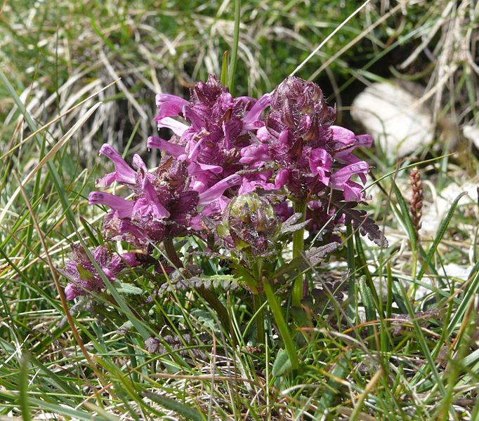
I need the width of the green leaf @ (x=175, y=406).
0.003 meters
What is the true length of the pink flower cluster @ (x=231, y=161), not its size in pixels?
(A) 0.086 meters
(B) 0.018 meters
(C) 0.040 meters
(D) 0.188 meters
A
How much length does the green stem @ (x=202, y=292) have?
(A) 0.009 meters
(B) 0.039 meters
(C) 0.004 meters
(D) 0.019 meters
B
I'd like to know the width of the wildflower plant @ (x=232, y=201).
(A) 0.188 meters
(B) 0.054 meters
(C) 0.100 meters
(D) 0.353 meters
C
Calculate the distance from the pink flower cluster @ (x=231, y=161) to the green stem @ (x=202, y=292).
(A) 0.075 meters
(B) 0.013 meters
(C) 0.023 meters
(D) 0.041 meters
D
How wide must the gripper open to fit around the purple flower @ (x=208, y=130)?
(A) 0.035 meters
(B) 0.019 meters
A
